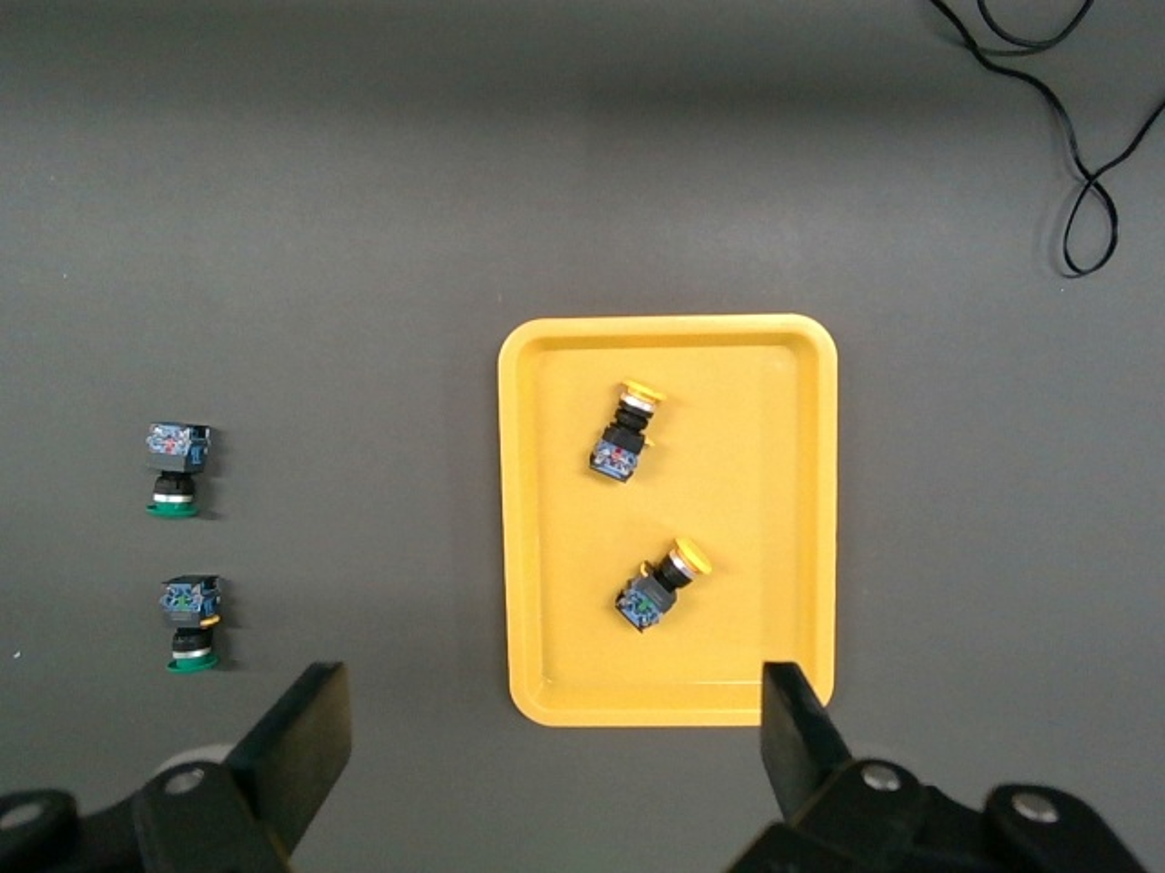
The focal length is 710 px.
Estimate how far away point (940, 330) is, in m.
0.567
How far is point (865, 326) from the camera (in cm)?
56.9
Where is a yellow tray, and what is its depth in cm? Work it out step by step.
Pixel: (738, 473)
Edge pixels: (668, 317), (668, 724)
Span in the image = 724 - 317 = 407 px
Actual span ≈ 33.3 cm
Depth = focal length × actual span / span in the image = 710 × 33.3 / 407 = 58.1 cm
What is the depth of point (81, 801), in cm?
64.0
